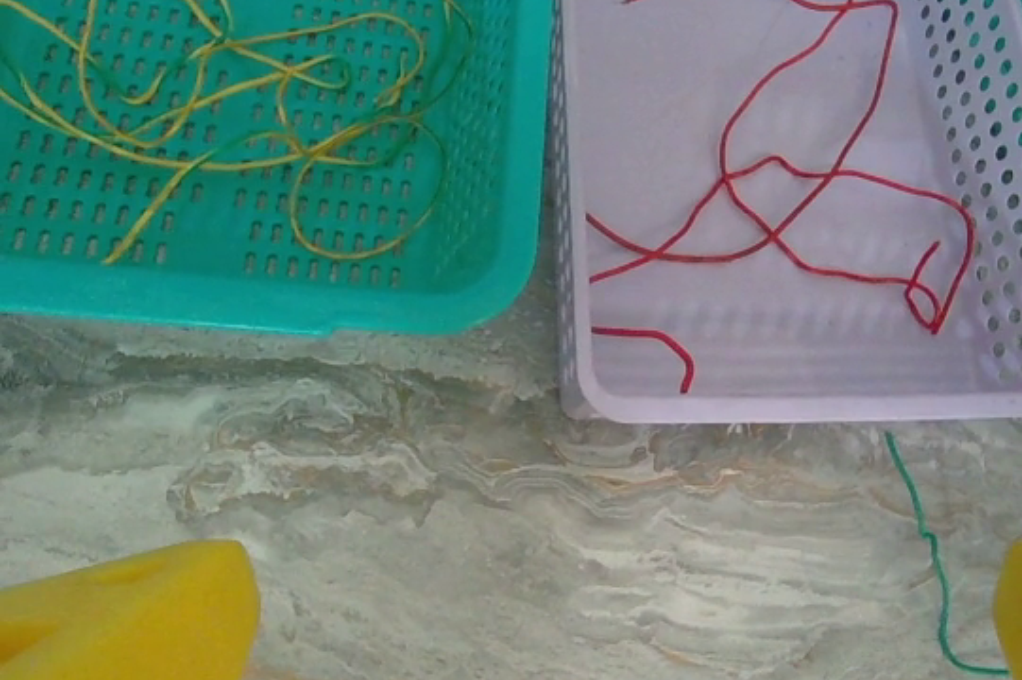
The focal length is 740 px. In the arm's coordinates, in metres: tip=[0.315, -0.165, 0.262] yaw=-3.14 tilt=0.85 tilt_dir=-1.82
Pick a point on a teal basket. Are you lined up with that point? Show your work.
Teal basket: pixel (223, 220)
Where the gripper would land if lowered vertically: (470, 592)
Gap right in the image ~ -0.122 m
Gap up in the image ~ 0.155 m
Image right, in the arm's axes = (cos(yaw), sin(yaw)) = (cos(-3.14), sin(-3.14)) = (-1.000, -0.002)
Image up, in the arm's axes = (-sin(yaw), cos(yaw)) = (0.002, -1.000)
Move = gap right * image right + gap up * image up = -0.122 * (-1.000, -0.002) + 0.155 * (0.002, -1.000) = (0.122, -0.155) m
New position = tip + move = (0.315, -0.165) + (0.122, -0.155) = (0.437, -0.320) m
Length of the move = sqrt(0.122**2 + (-0.155)**2) = 0.197 m
Lined up (within 0.02 m)? 0.197 >= 0.02, so no
